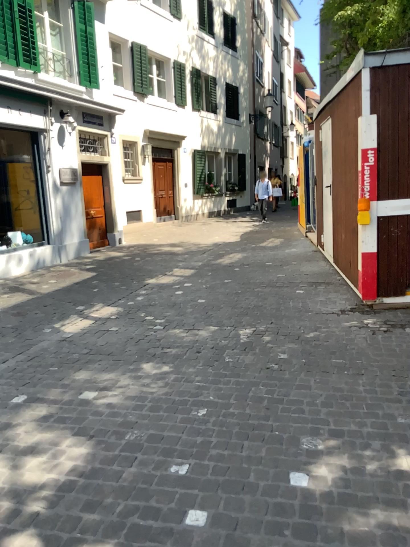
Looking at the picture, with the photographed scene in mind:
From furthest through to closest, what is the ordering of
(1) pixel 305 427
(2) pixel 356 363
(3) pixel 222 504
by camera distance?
(2) pixel 356 363, (1) pixel 305 427, (3) pixel 222 504

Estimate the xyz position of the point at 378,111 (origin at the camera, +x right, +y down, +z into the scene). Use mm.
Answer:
(1625, -1516, 4289)

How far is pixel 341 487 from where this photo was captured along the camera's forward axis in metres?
2.04

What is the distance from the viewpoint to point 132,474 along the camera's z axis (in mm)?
2238

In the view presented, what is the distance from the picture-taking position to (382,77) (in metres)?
4.25

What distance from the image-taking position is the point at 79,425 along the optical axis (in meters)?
2.73

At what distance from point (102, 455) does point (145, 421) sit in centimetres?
37

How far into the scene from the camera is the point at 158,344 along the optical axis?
4059mm

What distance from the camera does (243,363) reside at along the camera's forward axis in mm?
3508

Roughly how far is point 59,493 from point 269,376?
1.61m

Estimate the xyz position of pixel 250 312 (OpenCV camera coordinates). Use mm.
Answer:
(469, 427, 4840)

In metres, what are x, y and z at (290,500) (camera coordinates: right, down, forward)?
(0.37, 0.99, 1.98)

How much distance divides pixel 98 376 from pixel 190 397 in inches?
33.0

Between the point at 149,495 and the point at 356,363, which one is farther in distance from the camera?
the point at 356,363

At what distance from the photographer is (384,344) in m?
3.65

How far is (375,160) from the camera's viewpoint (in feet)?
14.3

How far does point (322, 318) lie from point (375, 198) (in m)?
1.28

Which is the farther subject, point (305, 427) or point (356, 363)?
point (356, 363)

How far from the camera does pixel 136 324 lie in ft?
15.2

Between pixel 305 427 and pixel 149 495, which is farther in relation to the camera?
pixel 305 427

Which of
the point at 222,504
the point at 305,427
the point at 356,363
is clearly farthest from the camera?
the point at 356,363

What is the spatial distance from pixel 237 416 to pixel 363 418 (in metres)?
0.72

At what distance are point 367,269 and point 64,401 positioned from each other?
316 centimetres
